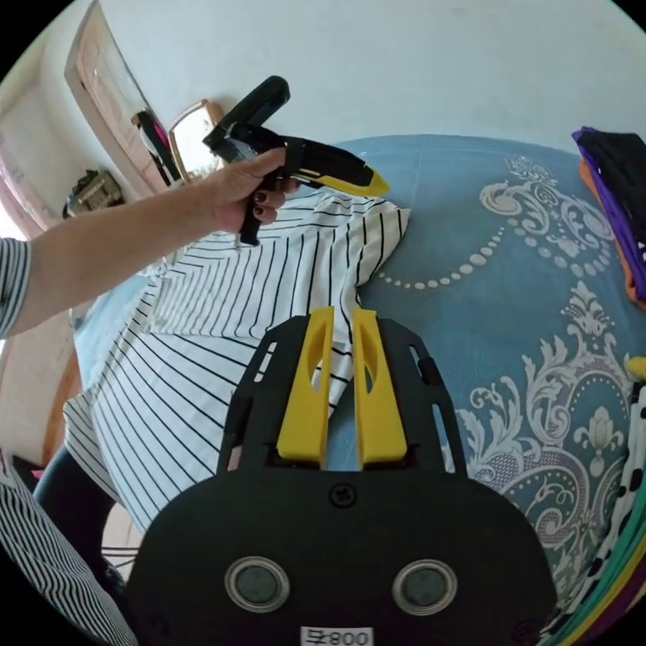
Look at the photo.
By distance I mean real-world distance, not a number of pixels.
How far off is the point at <297, 282> from the point at <353, 512>?
I'd say 401 millimetres.

What's the camera's distance to the point at <553, 305>?
It's 226 millimetres away.

How much depth separates the point at <181, 456> from the point at <384, 202>?
by 129 millimetres

The point at <187, 142> vs the point at <473, 157>: is the first one nearer the camera?
nope

